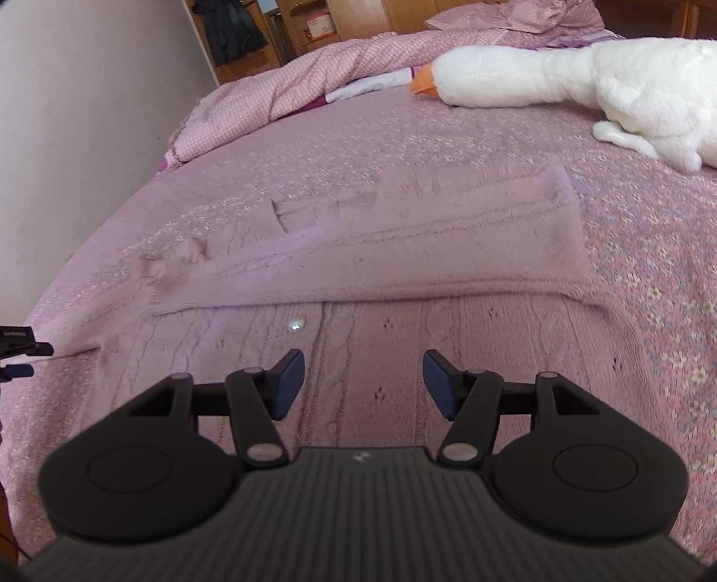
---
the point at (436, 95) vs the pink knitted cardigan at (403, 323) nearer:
pink knitted cardigan at (403, 323)
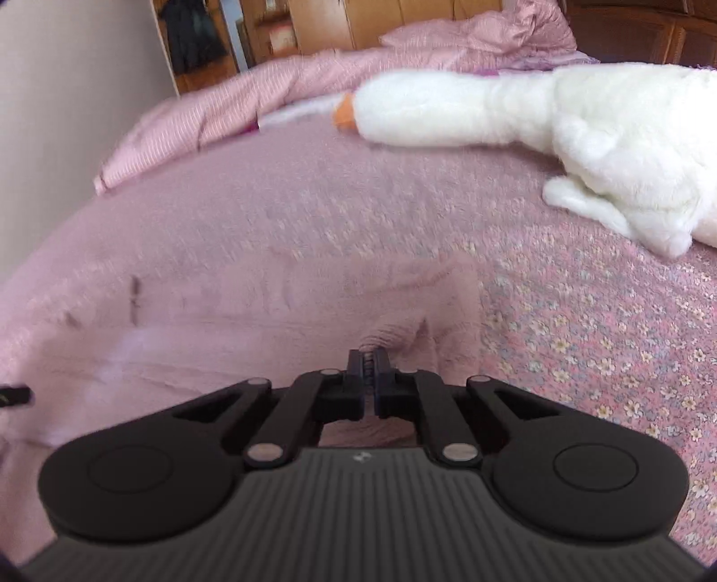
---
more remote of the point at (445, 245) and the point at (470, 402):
point at (445, 245)
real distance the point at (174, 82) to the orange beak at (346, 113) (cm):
329.4
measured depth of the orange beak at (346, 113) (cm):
50.8
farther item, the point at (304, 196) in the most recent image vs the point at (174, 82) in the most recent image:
point at (174, 82) in the most recent image
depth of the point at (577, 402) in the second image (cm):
13.8
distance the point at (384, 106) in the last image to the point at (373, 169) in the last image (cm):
10.0
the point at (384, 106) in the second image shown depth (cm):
41.7
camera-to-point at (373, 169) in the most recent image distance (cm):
41.3
